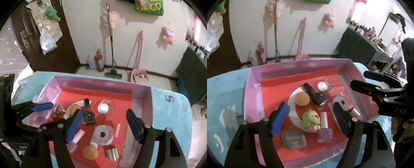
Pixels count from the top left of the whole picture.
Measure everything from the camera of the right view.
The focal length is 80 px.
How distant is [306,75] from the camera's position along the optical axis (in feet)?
0.758

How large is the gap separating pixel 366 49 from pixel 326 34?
686 mm

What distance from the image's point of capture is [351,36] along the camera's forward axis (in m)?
1.036

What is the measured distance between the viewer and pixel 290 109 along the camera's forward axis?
18.7cm

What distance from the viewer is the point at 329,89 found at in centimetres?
24.1

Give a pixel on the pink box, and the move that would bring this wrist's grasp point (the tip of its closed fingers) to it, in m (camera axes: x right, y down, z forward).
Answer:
[253, 90], offset (-0.134, -0.015, 0.026)

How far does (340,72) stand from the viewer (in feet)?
0.974

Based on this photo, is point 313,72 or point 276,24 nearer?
point 313,72

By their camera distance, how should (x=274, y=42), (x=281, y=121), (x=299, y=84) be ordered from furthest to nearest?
(x=274, y=42) > (x=299, y=84) > (x=281, y=121)

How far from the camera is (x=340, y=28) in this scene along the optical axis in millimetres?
1067

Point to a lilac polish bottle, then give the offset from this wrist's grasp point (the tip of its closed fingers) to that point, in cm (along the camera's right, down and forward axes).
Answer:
[324,130], offset (3.4, 7.2, 2.2)

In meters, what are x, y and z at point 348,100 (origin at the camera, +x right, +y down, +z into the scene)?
(0.127, 0.059, 0.232)

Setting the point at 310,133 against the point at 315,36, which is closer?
the point at 310,133

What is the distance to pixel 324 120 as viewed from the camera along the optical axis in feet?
0.561

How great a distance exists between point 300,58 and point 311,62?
114.1cm

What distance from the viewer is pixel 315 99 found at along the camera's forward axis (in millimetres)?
196

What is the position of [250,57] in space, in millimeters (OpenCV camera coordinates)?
(-911, -387, 930)

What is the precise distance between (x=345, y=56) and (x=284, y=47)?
1.057 m

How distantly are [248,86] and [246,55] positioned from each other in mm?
1277
